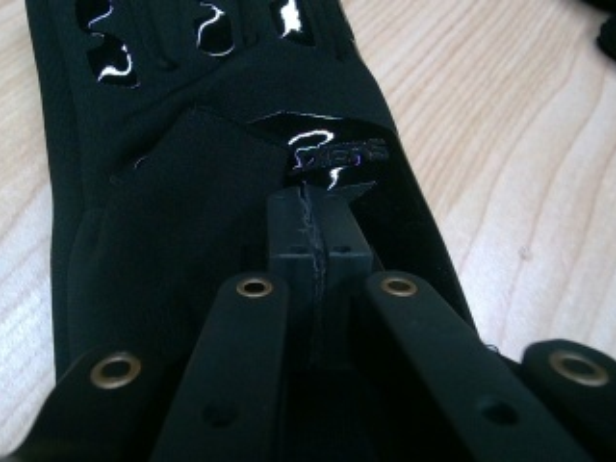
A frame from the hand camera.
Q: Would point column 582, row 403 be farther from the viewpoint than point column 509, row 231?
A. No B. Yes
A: A
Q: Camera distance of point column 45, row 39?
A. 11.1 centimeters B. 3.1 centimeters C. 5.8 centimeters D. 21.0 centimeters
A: A
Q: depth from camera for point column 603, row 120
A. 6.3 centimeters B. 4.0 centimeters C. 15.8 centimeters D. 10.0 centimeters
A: C
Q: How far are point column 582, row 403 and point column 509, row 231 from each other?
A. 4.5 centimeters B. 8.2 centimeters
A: B
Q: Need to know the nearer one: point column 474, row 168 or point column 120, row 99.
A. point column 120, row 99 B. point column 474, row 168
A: A
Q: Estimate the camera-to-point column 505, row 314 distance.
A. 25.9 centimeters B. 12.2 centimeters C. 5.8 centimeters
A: B
